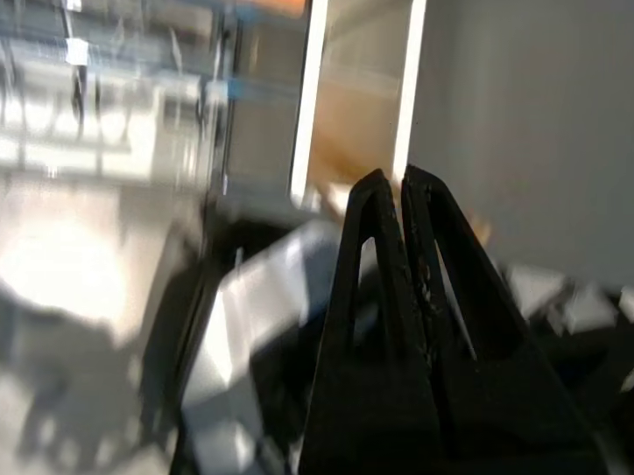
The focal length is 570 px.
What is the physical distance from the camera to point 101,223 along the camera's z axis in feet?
2.851

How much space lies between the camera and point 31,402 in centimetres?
83.6

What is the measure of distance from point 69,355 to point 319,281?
39.3 cm

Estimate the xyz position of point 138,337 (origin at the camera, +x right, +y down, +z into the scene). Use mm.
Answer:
(-269, 152, 889)

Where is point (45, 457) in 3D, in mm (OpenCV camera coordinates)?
(-384, 314, 843)

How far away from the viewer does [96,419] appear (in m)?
0.866

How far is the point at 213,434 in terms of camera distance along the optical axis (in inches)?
26.85

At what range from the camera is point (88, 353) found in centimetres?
86.3

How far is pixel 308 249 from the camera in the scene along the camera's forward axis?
2.399ft

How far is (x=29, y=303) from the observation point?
84.6 cm

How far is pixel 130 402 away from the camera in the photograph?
2.898 ft

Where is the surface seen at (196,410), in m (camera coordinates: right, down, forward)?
(-0.139, 0.203, 0.679)

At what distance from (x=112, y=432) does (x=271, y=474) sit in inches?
11.75

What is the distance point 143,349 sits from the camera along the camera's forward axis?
89.1 cm
